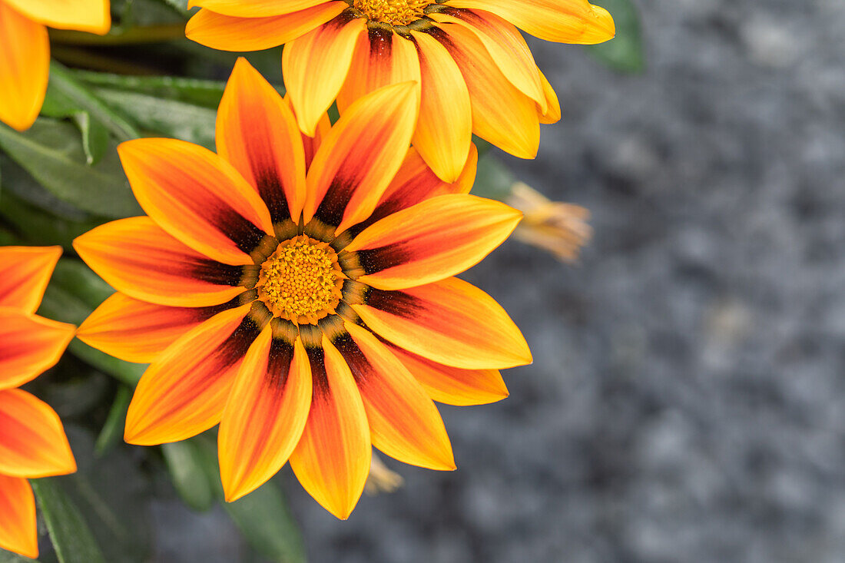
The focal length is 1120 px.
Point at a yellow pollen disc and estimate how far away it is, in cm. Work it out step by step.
Location: (301, 280)
Edge pixels: (280, 316), (323, 243)
Size in pixels = √((323 - 280)² + (316 - 243)²) = 85 px
True size ≈ 1.5 cm
Distance from the camera = focal length × true size / size in pixels = 1120 × 1.5 / 85 = 19.8 cm
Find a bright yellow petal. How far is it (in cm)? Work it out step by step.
Location: (333, 436)
Edge pixels: (324, 336), (338, 518)
Size in pixels = √((338 - 324)² + (518 - 336)²) = 183 px
True size ≈ 3.1 cm
Distance from the camera = focal length × true size / size in pixels = 1120 × 3.1 / 183 = 19.0 cm
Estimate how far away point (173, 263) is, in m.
0.18
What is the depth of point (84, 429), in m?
0.27
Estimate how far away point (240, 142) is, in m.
0.18
